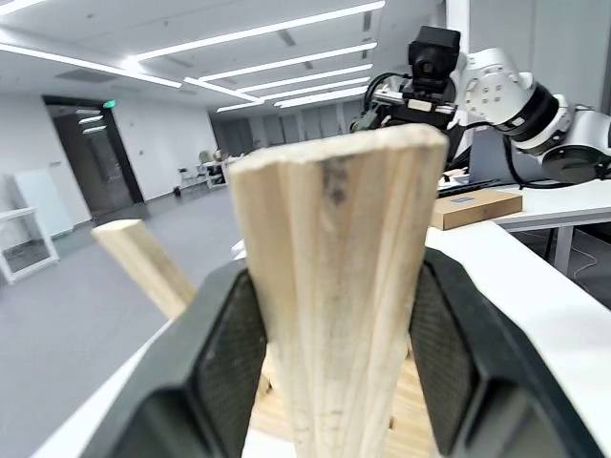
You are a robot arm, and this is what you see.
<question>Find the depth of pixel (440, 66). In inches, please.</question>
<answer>around 9.3 inches</answer>
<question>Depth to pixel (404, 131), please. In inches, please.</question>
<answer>around 2.4 inches</answer>
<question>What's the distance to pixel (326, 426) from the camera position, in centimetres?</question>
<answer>around 9.9 centimetres</answer>
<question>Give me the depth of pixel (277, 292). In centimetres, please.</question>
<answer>around 7.1 centimetres</answer>
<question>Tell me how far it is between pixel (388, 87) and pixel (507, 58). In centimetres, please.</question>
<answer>around 14.3 centimetres</answer>
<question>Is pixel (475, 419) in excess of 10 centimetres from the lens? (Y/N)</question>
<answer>N</answer>
